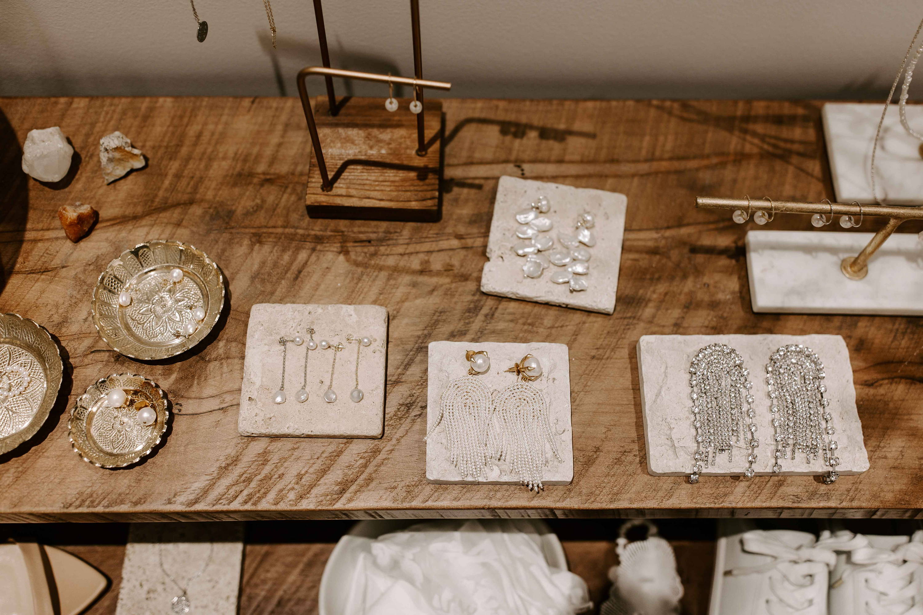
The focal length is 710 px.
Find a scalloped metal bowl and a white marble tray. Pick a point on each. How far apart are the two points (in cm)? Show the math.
Scalloped metal bowl: at (157, 300), depth ≈ 51.7 cm
White marble tray: at (756, 355), depth ≈ 51.3 cm
Difference across the image ≈ 43.6 cm
Depth difference = 51.7 − 51.3 = 0.4 cm
Distance = √(difference across the image² + depth difference²) = √(43.6² + 0.4²) = 43.6 cm
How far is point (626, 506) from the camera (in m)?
0.475
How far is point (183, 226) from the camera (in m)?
0.545
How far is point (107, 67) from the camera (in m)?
0.598
